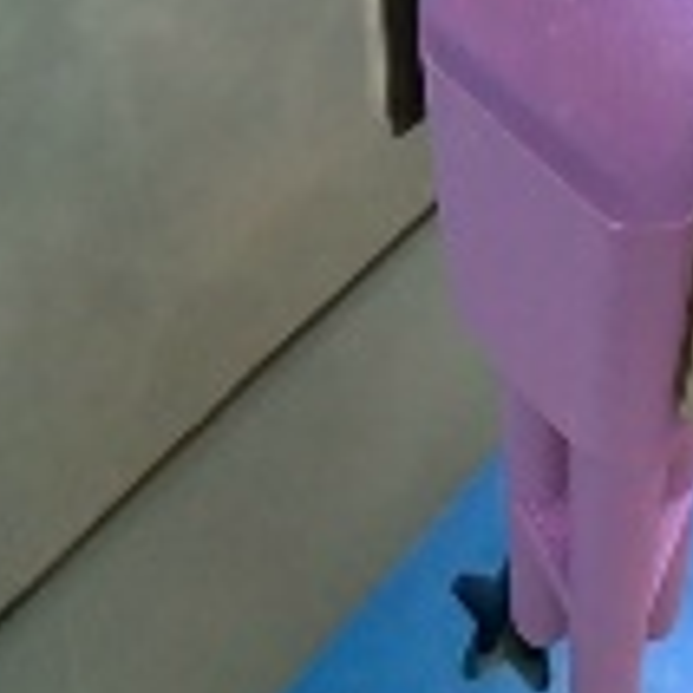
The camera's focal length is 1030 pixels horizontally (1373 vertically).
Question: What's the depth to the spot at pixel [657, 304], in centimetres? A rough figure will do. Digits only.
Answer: 13

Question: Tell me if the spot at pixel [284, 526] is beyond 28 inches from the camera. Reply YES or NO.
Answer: NO

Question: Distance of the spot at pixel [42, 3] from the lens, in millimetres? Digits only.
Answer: 408

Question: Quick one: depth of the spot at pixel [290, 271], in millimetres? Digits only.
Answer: 483

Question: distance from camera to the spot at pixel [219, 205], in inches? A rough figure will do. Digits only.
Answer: 18

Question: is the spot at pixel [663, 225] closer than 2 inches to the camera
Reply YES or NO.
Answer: NO

